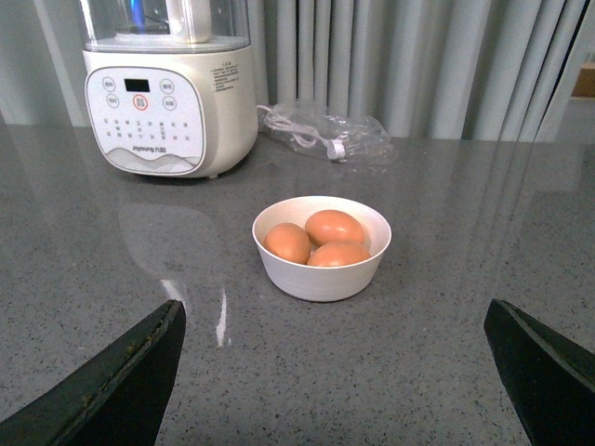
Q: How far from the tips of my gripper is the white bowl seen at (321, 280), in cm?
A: 18.3
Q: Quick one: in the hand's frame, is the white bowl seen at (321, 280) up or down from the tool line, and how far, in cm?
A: 10.7 down
